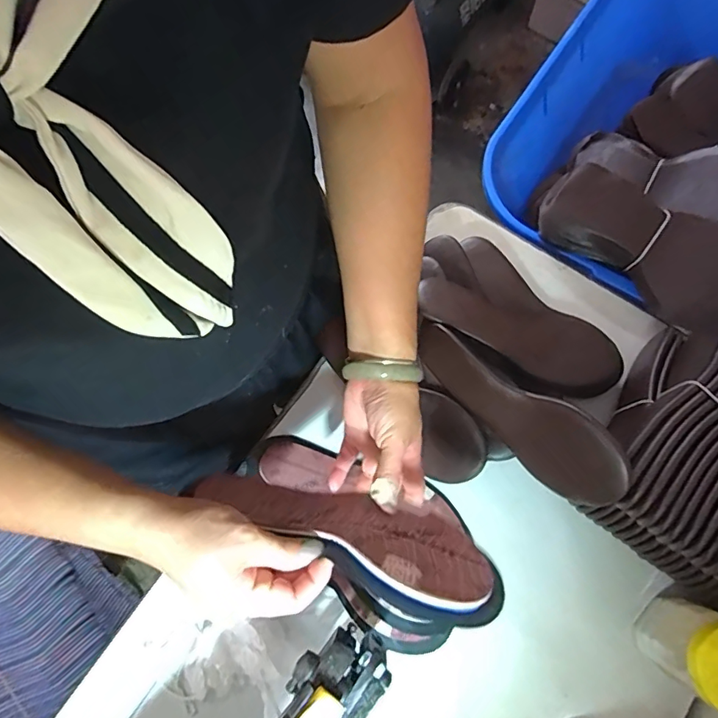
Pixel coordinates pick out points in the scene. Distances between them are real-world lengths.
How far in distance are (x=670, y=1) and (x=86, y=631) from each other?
63.33 inches

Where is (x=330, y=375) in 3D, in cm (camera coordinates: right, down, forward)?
(-3.3, 2.0, 57.4)

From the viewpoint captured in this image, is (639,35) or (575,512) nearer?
(575,512)

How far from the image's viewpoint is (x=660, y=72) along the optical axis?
0.825 meters

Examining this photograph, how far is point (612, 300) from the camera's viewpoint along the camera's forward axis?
0.589 metres

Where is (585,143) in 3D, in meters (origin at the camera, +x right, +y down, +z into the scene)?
(0.339, -0.322, 0.705)

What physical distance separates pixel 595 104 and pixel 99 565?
146.3cm

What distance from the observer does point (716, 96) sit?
0.700m

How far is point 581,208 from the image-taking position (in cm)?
56.8

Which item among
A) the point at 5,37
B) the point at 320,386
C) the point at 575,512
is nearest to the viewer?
the point at 5,37

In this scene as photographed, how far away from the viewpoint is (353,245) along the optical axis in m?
0.383

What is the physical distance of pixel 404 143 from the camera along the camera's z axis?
0.343 metres

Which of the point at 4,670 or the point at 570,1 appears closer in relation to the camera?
the point at 4,670

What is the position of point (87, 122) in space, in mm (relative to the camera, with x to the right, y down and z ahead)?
(-87, -76, 160)

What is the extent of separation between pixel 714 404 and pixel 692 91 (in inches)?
23.01

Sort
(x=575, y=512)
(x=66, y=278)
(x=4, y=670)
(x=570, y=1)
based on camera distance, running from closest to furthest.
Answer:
1. (x=66, y=278)
2. (x=575, y=512)
3. (x=4, y=670)
4. (x=570, y=1)

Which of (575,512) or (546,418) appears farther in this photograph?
(575,512)

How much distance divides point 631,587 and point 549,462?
18.1cm

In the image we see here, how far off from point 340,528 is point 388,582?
55 mm

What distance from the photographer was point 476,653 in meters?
0.485

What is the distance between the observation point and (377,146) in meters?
0.345

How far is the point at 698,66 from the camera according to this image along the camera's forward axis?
0.725 metres

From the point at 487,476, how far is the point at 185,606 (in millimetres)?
354
